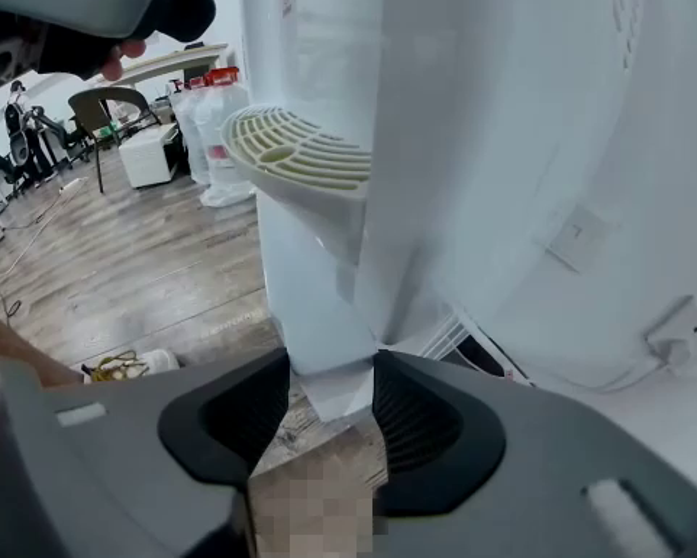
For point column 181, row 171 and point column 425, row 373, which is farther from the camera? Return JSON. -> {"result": "point column 181, row 171"}
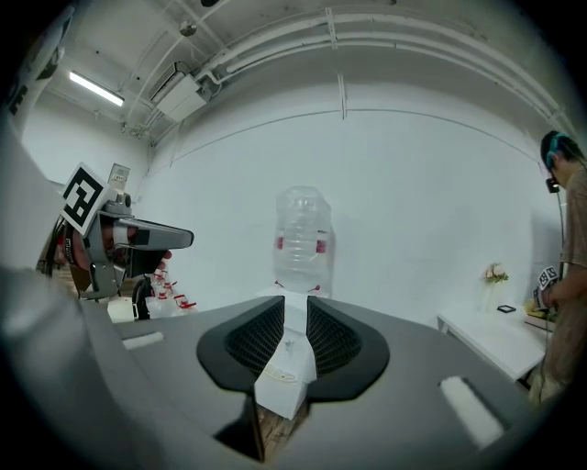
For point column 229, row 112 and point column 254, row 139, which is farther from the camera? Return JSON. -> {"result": "point column 229, row 112"}
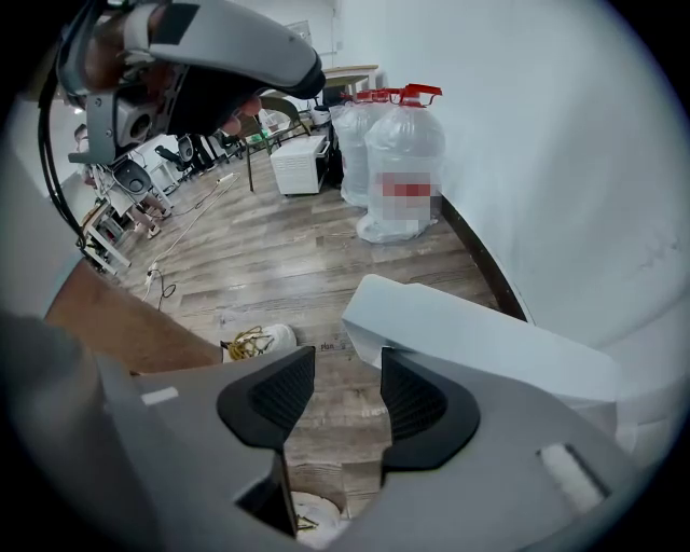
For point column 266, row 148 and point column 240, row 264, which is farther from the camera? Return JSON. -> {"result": "point column 266, row 148"}
